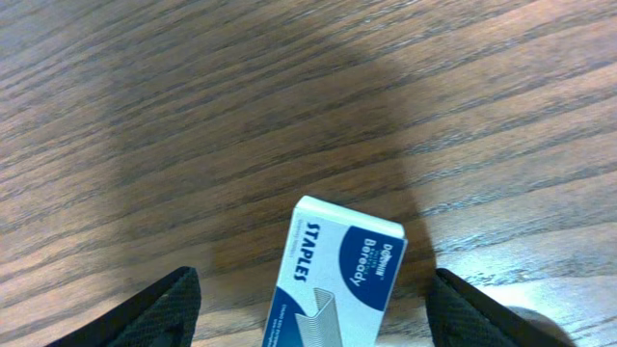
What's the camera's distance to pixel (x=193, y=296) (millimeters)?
96
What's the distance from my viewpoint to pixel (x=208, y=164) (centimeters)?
9.9
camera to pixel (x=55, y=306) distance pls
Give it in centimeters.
11.1
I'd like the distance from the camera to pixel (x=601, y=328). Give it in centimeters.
9.3
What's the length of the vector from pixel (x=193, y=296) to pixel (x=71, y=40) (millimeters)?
90
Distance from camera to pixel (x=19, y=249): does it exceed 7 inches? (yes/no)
no
